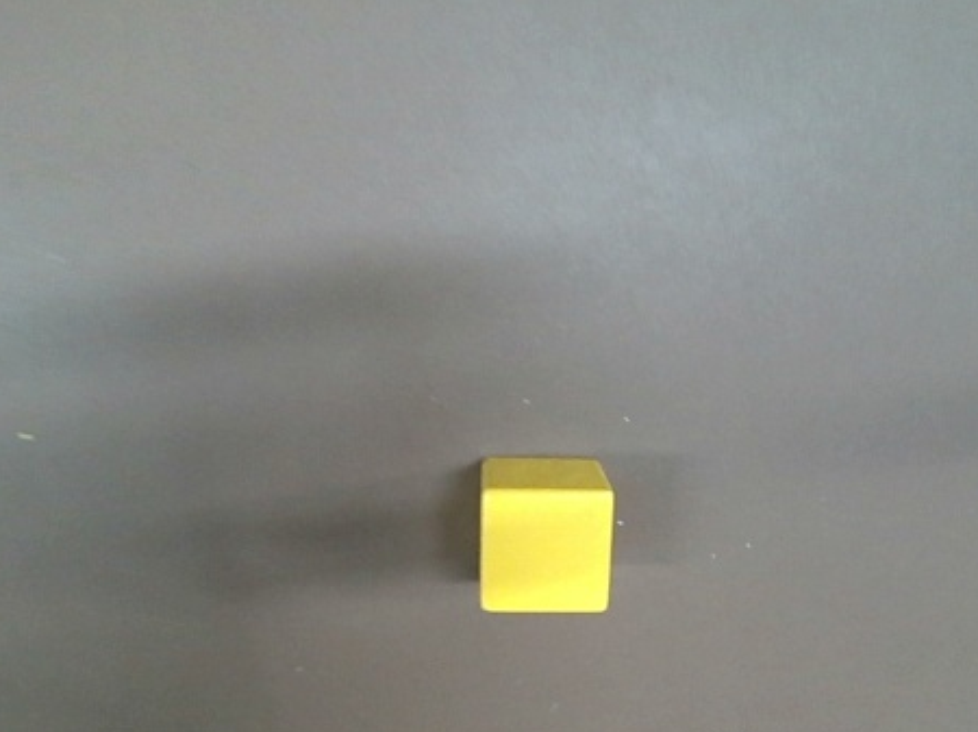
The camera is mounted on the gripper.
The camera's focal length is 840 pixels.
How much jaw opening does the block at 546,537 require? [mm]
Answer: 52 millimeters
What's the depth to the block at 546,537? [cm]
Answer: 32.9 centimeters
